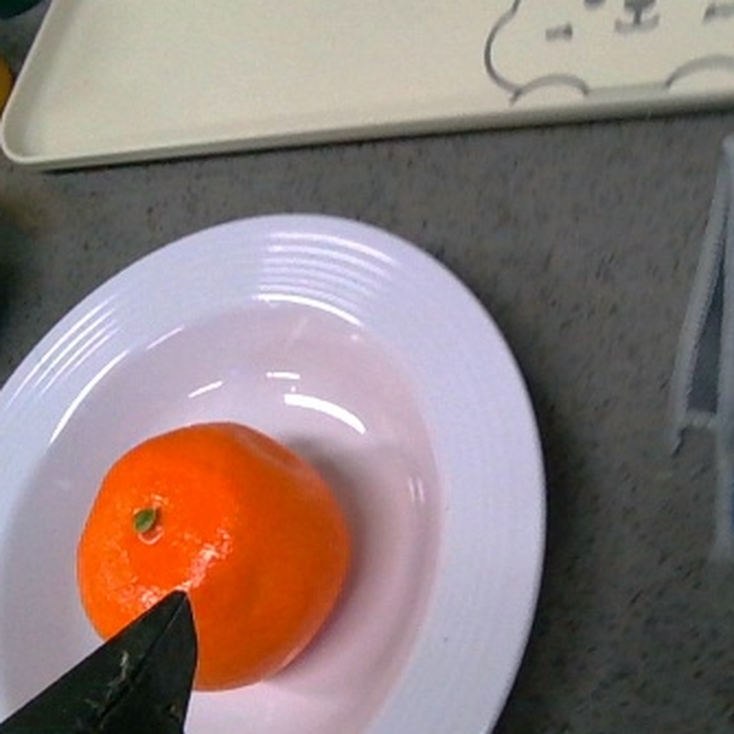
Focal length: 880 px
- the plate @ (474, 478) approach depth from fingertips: 11.8 centimeters
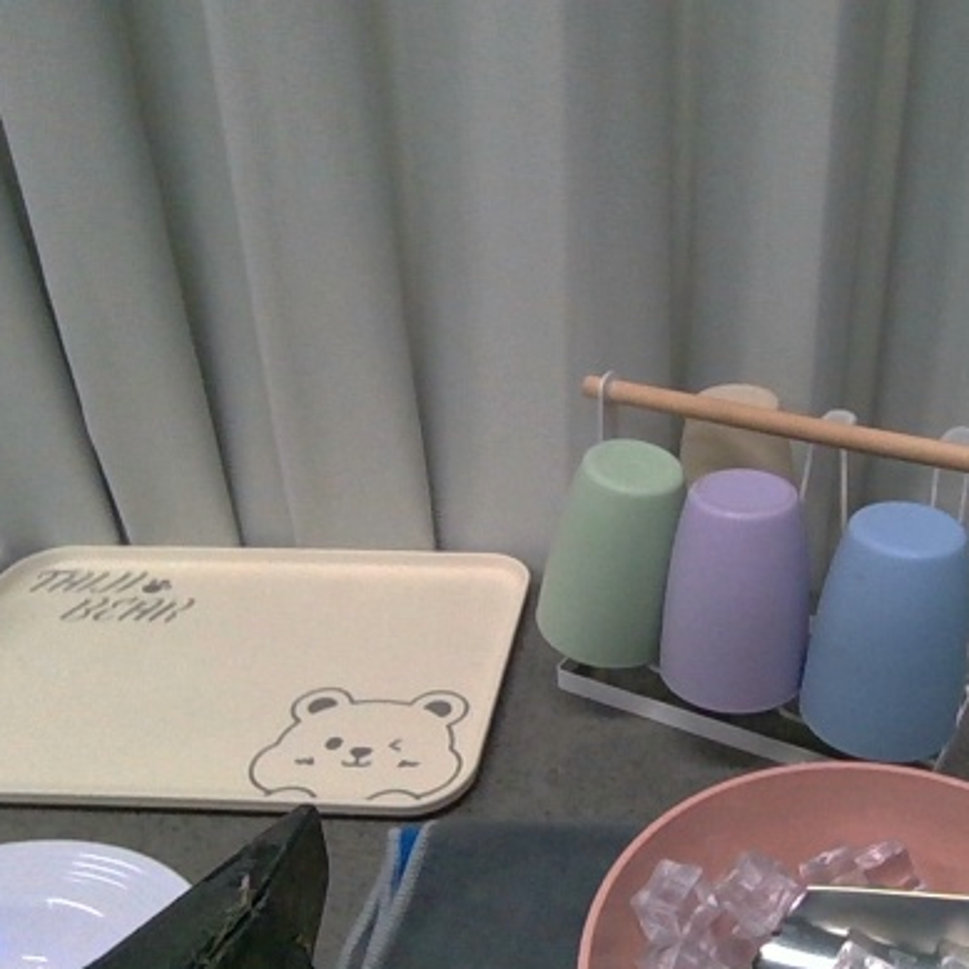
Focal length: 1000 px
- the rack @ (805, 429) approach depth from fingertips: 41.9 centimeters
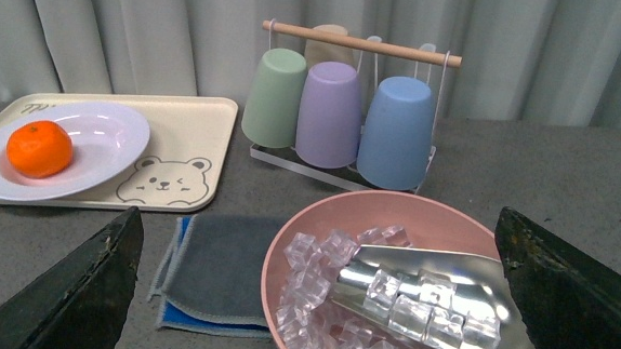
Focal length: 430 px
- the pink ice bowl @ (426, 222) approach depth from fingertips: 21.2 centimeters
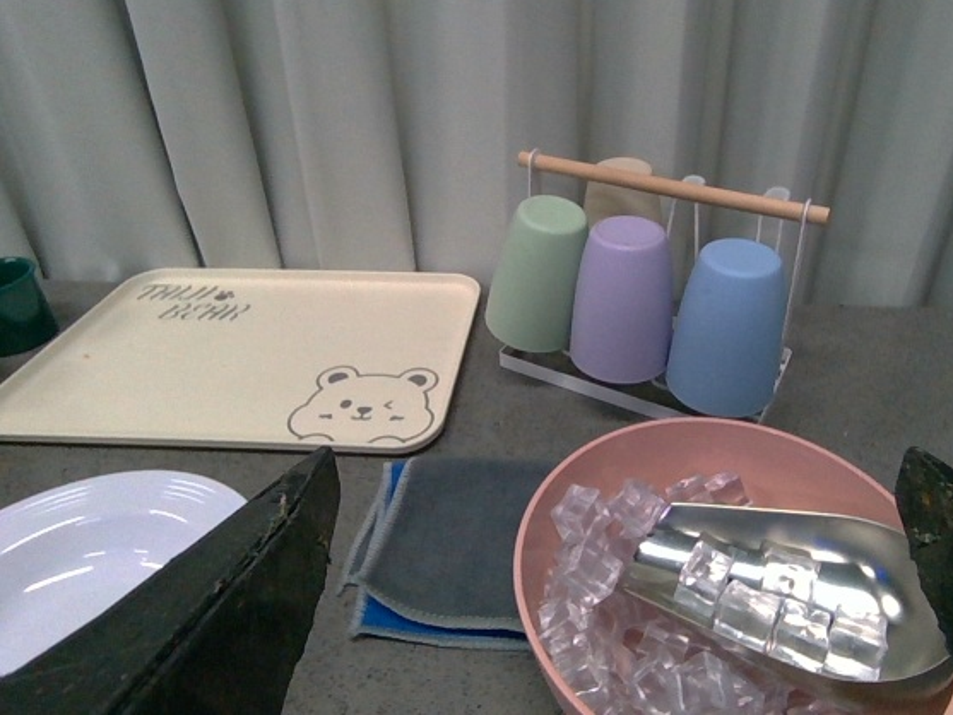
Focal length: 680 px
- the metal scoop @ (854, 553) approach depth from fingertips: 13.9 centimeters
